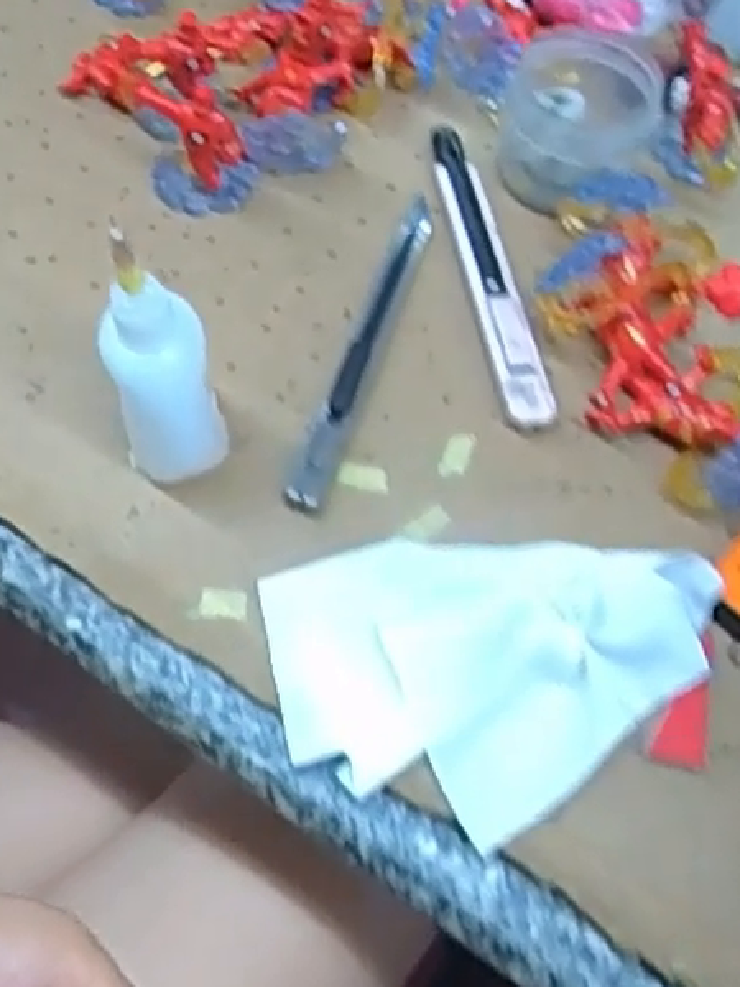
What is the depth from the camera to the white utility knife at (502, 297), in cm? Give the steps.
Opposite edges: (436, 127), (538, 432)
Real size across the line of sight ≈ 11.3 cm
Size in the image = sqrt((538 - 436)^2 + (432 - 127)^2) = 322 px
Focal length ≈ 1100 px
Depth = focal length * real size / size in the image = 1100 * 11.3 / 322 = 38.6 cm
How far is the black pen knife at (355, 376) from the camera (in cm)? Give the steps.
Opposite edges: (428, 205), (298, 510)
Real size across the line of sight ≈ 11.1 cm
Size in the image = sqrt((428 - 298)^2 + (510 - 205)^2) = 332 px
Depth = focal length * real size / size in the image = 1100 * 11.1 / 332 = 36.8 cm
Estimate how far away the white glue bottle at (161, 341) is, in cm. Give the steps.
Opposite edges: (115, 227), (193, 480)
Real size across the line of sight ≈ 7.5 cm
Size in the image = sqrt((193 - 115)^2 + (480 - 227)^2) = 265 px
Depth = focal length * real size / size in the image = 1100 * 7.5 / 265 = 31.1 cm
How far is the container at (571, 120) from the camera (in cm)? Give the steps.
Opposite edges: (555, 31), (555, 211)
Real size across the line of sight ≈ 6.6 cm
Size in the image = 211 - 31 = 180 px
Depth = focal length * real size / size in the image = 1100 * 6.6 / 180 = 40.3 cm
